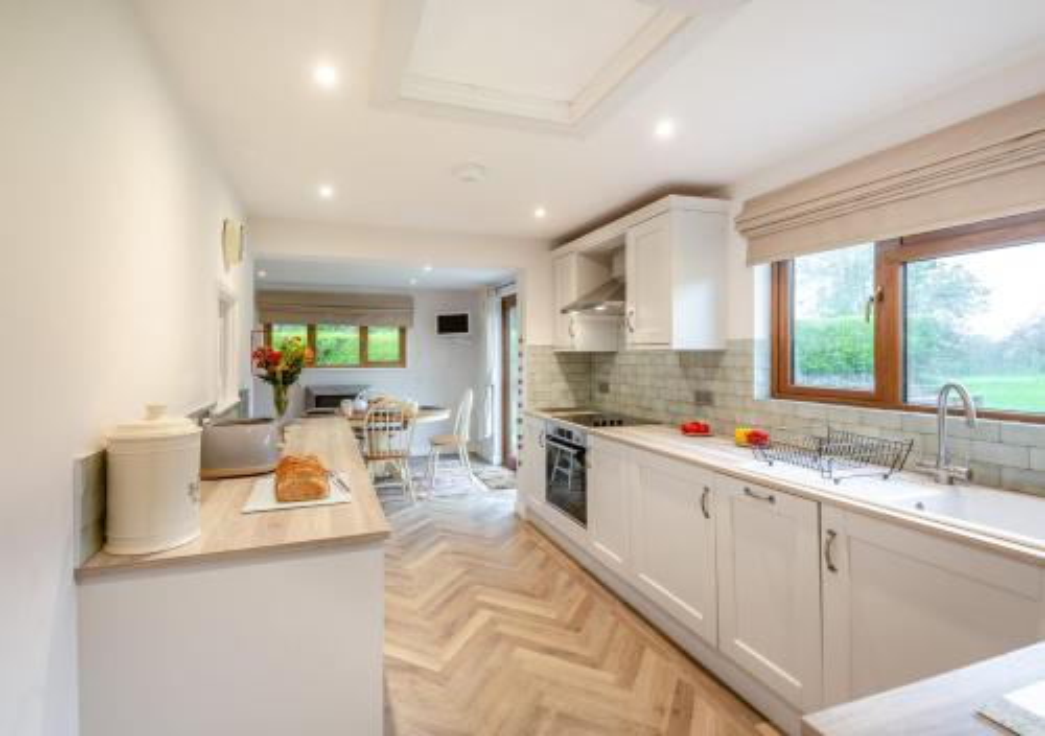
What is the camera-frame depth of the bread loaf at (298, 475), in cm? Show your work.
Edge pixels: (274, 478), (329, 478)
Actual size parallel to the image plane ~ 16.9 cm
Size in pixels = 329 - 274 = 55 px
Focal length ~ 530 px
Distance from the camera = focal length * actual size / size in pixels = 530 * 16.9 / 55 = 162.9 cm
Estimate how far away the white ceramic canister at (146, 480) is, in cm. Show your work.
Edge pixels: (152, 405), (150, 554)
Actual size parallel to the image plane ~ 33.7 cm
Size in pixels = sqrt((152 - 150)**2 + (554 - 405)**2) = 149 px
Distance from the camera = focal length * actual size / size in pixels = 530 * 33.7 / 149 = 119.9 cm
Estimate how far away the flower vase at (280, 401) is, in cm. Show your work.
Edge pixels: (282, 384), (279, 422)
Actual size parallel to the image plane ~ 19.4 cm
Size in pixels = sqrt((282 - 279)**2 + (422 - 384)**2) = 38 px
Distance from the camera = focal length * actual size / size in pixels = 530 * 19.4 / 38 = 270.6 cm
